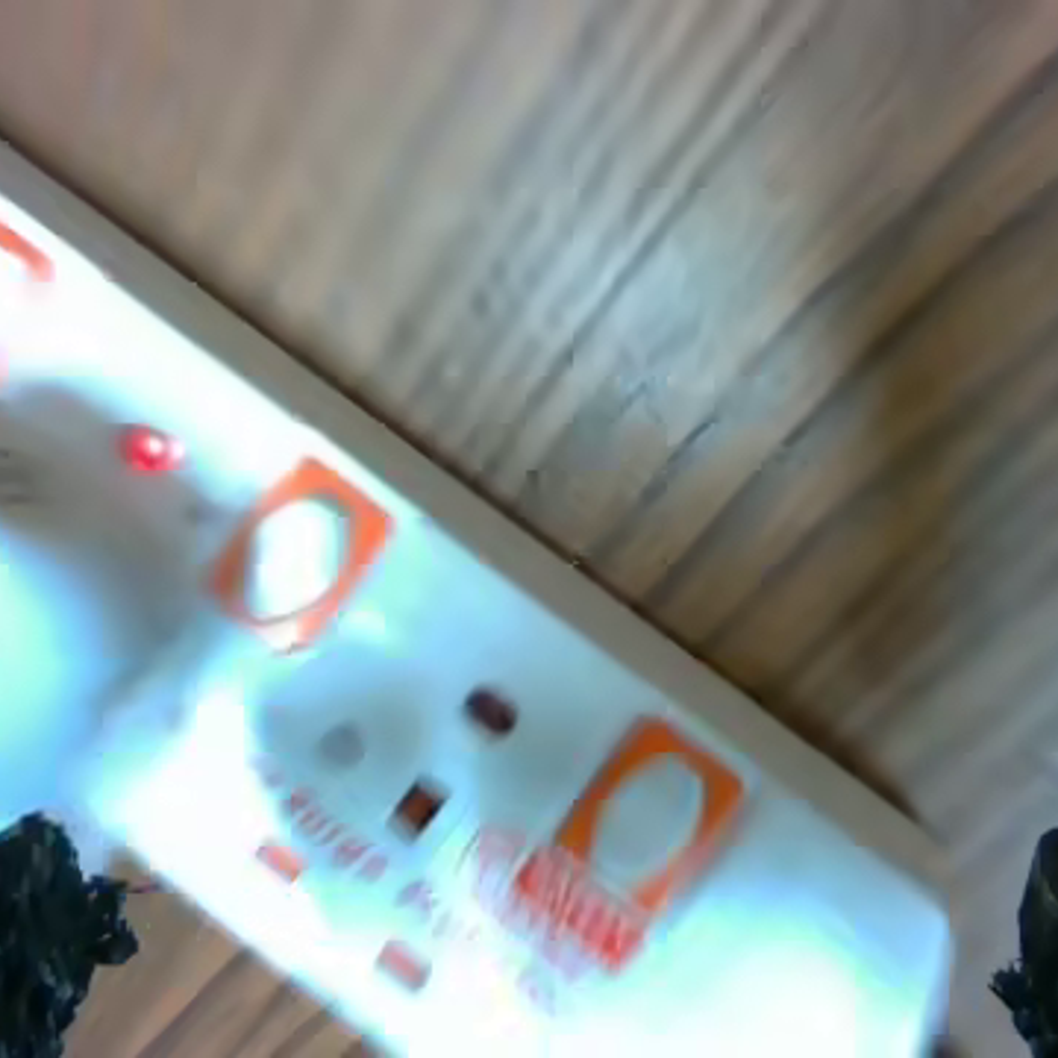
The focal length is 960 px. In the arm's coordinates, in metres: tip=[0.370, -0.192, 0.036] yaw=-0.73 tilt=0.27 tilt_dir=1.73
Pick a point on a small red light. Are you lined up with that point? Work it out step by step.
Small red light: at (151, 451)
Going straight down, the gripper lands at: (604, 761)
Offset right in the picture ≈ -0.059 m
Offset up in the picture ≈ 0.036 m
Picture right, in the arm's axes = (cos(yaw), sin(yaw)) = (cos(-0.73), sin(-0.73)) = (0.745, -0.667)
Picture up, in the arm's axes = (-sin(yaw), cos(yaw)) = (0.667, 0.745)
Move = offset right × picture right + offset up × picture up = -0.059 × (0.745, -0.667) + 0.036 × (0.667, 0.745) = (-0.020, 0.066) m
New position = tip + move = (0.370, -0.192) + (-0.020, 0.066) = (0.350, -0.126) m
Length of the move = √((-0.020)² + 0.066²) = 0.069 m
Lined up (within 0.02 m)? 0.069 ≥ 0.02, so no
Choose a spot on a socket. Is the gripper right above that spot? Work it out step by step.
Socket: at (368, 706)
Going straight down, the gripper lands at: (604, 761)
Offset right in the picture ≈ -0.031 m
Offset up in the picture ≈ 0.005 m
Picture right, in the arm's axes = (cos(yaw), sin(yaw)) = (cos(-0.73), sin(-0.73)) = (0.745, -0.667)
Picture up, in the arm's axes = (-sin(yaw), cos(yaw)) = (0.667, 0.745)
Move = offset right × picture right + offset up × picture up = -0.031 × (0.745, -0.667) + 0.005 × (0.667, 0.745) = (-0.020, 0.024) m
New position = tip + move = (0.370, -0.192) + (-0.020, 0.024) = (0.350, -0.168) m
Length of the move = √((-0.020)² + 0.024²) = 0.031 m
Lined up (within 0.02 m)? 0.031 ≥ 0.02, so no
